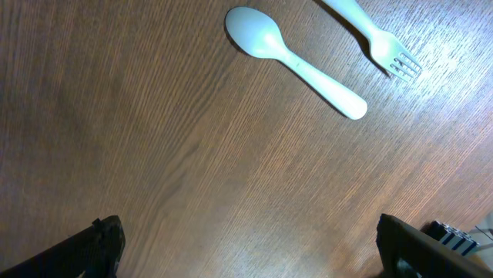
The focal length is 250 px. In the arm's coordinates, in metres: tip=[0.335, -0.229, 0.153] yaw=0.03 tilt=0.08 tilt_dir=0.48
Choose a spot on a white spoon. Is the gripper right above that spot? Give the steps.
White spoon: at (254, 31)
Going straight down, the gripper lands at: (232, 110)
Error right in the image ≈ 0.019 m
Error up in the image ≈ 0.070 m
Image right, in the arm's axes = (cos(yaw), sin(yaw)) = (cos(0.03), sin(0.03)) = (1.000, 0.030)
Image up, in the arm's axes = (-sin(yaw), cos(yaw)) = (-0.030, 1.000)
Move = error right · image right + error up · image up = 0.019 · (1.000, 0.030) + 0.070 · (-0.030, 1.000) = (0.017, 0.071) m
Target = tip + move = (0.335, -0.229) + (0.017, 0.071) = (0.352, -0.158) m
Distance to move = √(0.017² + 0.071²) = 0.073 m
Lined up (within 0.02 m)? 0.073 ≥ 0.02, so no
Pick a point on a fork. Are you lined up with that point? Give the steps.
Fork: at (389, 53)
Going straight down, the gripper lands at: (232, 110)
Error right in the image ≈ 0.144 m
Error up in the image ≈ 0.053 m
Image right, in the arm's axes = (cos(yaw), sin(yaw)) = (cos(0.03), sin(0.03)) = (1.000, 0.030)
Image up, in the arm's axes = (-sin(yaw), cos(yaw)) = (-0.030, 1.000)
Move = error right · image right + error up · image up = 0.144 · (1.000, 0.030) + 0.053 · (-0.030, 1.000) = (0.142, 0.057) m
Target = tip + move = (0.335, -0.229) + (0.142, 0.057) = (0.477, -0.172) m
Distance to move = √(0.142² + 0.057²) = 0.153 m
Lined up (within 0.02 m)? 0.153 ≥ 0.02, so no
